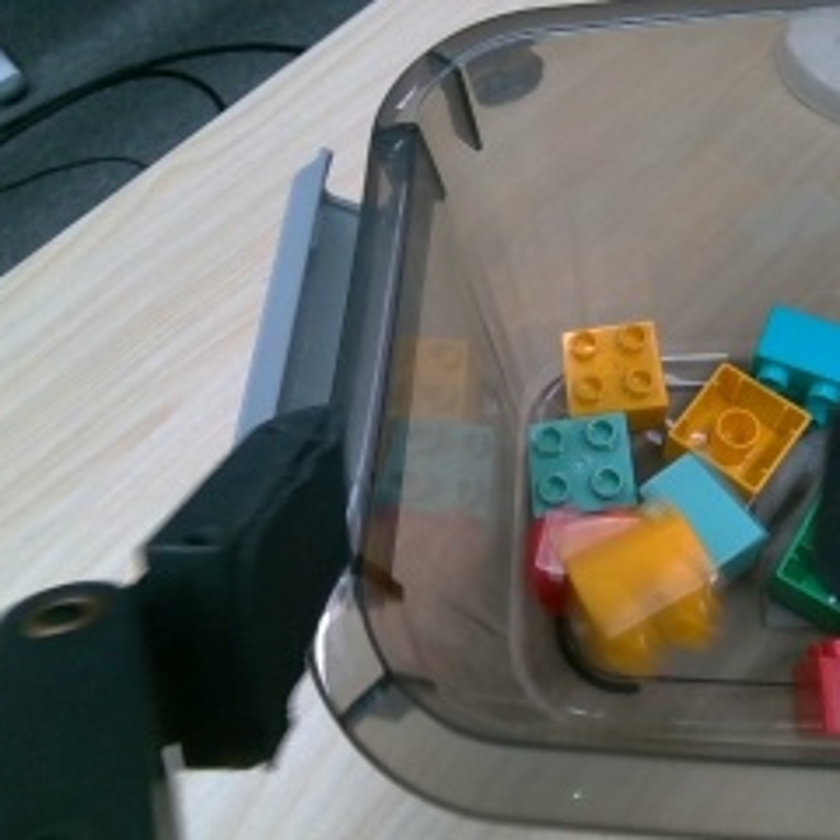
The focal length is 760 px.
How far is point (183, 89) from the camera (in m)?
1.326
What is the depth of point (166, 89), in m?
1.331
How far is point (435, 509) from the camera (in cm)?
16.2
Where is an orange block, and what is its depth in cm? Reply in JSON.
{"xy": [740, 428], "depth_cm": 23.7}
